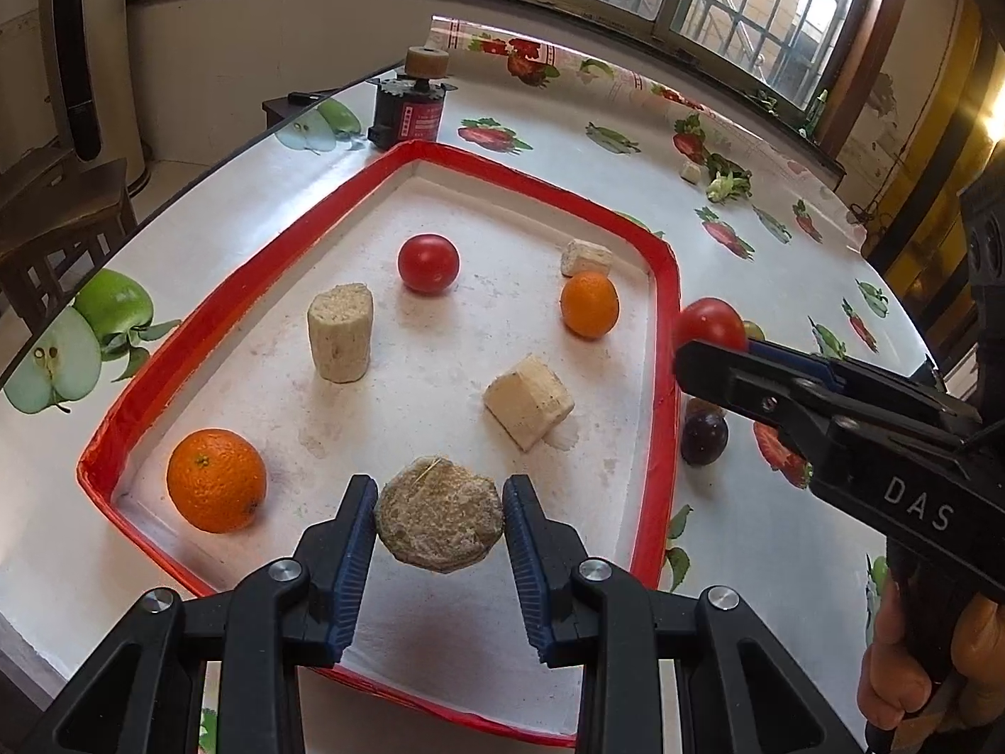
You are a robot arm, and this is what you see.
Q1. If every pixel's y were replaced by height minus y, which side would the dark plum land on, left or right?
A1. right

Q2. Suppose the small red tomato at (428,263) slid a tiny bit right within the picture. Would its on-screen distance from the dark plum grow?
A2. no

